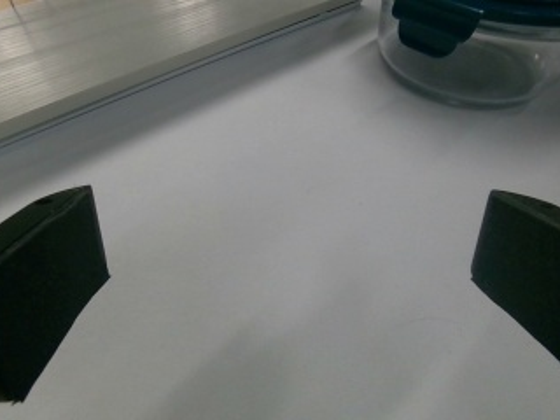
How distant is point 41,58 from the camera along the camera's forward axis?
246 millimetres

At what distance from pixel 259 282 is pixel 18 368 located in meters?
0.109

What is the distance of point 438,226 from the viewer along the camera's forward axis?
18.9 cm

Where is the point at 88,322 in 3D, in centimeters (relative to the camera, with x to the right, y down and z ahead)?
(-7.5, 4.4, 14.5)

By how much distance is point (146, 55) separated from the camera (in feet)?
0.840

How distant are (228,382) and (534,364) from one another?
11.5 cm

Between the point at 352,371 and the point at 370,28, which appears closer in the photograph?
the point at 352,371

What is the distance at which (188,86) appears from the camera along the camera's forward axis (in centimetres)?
26.0

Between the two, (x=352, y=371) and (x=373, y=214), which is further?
(x=373, y=214)

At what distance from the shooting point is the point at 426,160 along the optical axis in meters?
0.222

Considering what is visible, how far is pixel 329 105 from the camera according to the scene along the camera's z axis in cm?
25.4

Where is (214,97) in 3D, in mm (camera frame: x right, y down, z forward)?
(-44, -76, 254)

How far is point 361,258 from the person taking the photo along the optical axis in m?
0.174

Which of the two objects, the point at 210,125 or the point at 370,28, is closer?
the point at 210,125

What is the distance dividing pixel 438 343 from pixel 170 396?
102mm

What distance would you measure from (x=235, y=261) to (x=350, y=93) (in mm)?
157

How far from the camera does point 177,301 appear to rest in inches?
6.04
